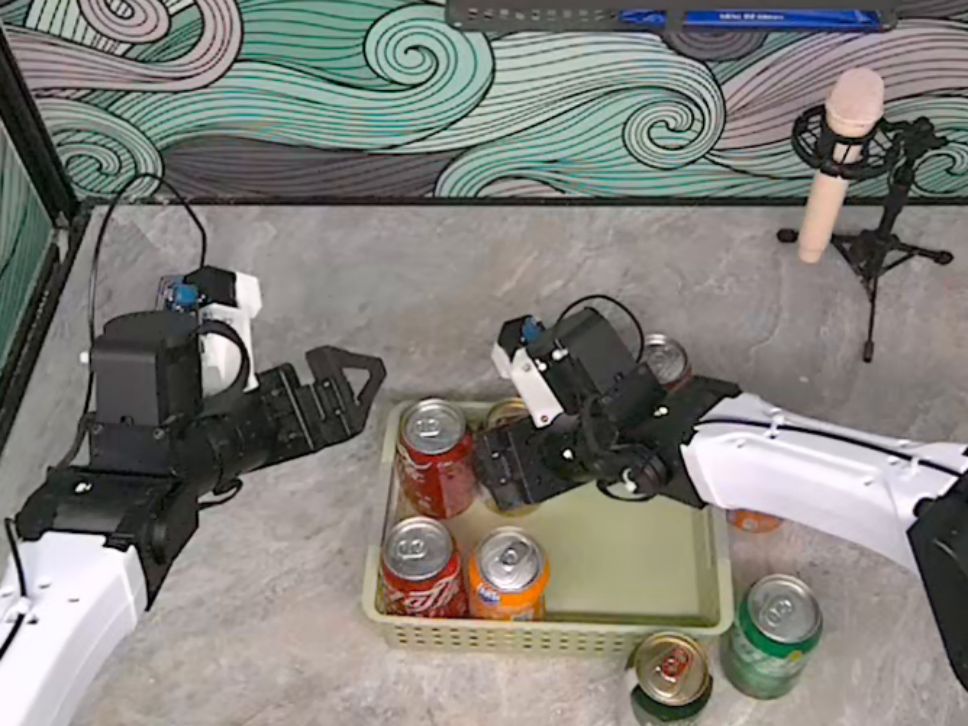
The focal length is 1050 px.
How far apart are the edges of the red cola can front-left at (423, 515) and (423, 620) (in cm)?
8.2
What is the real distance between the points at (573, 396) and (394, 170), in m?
0.558
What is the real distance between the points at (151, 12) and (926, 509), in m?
0.901
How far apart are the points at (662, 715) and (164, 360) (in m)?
0.433
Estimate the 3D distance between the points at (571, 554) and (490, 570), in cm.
14.9
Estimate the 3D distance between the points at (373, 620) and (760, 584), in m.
0.304
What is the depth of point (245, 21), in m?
1.099
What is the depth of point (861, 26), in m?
0.914
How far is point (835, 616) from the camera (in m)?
0.910
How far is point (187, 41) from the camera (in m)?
1.112
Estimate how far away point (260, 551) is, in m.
0.957
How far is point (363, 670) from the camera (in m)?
0.888
